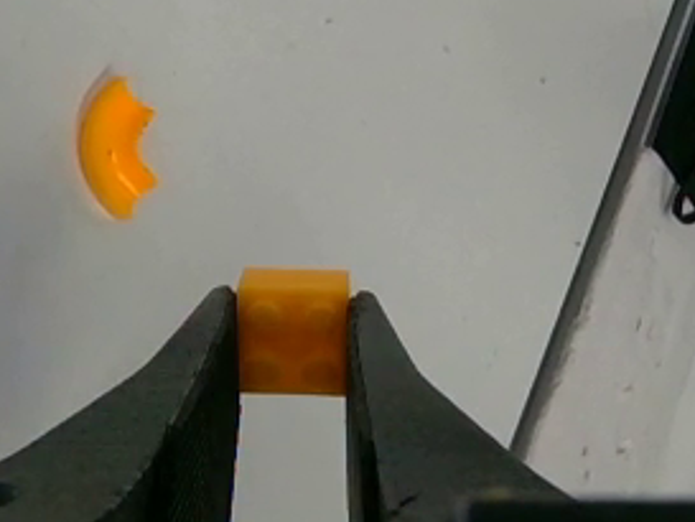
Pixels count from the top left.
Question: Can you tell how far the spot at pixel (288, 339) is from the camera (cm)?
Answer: 12.3 cm

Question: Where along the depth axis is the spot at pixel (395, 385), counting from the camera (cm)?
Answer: 10.6 cm

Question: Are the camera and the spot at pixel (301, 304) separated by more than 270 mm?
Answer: No

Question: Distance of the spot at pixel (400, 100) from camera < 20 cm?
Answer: No

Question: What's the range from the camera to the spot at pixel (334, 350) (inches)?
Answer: 5.0 in

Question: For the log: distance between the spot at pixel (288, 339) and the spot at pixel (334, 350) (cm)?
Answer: 0.7 cm

